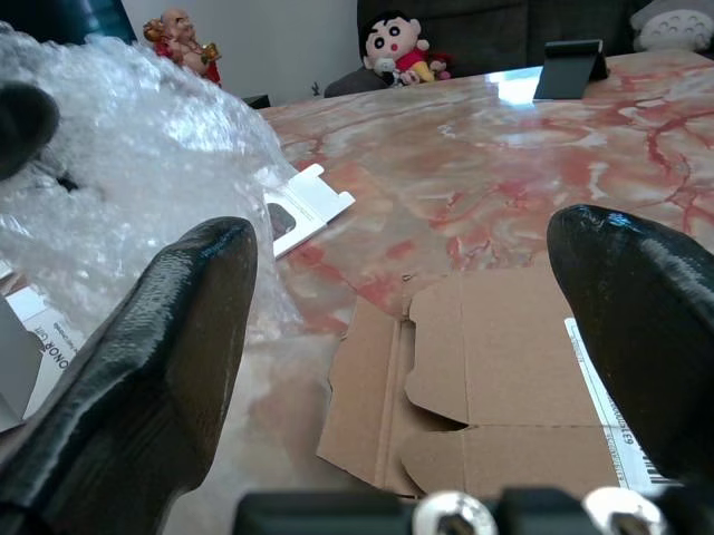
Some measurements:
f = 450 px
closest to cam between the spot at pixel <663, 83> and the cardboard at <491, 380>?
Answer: That's the cardboard at <491, 380>.
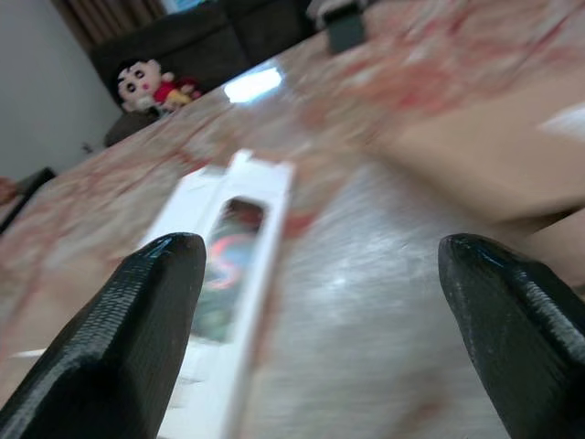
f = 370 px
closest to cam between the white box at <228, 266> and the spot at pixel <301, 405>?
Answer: That's the spot at pixel <301, 405>.
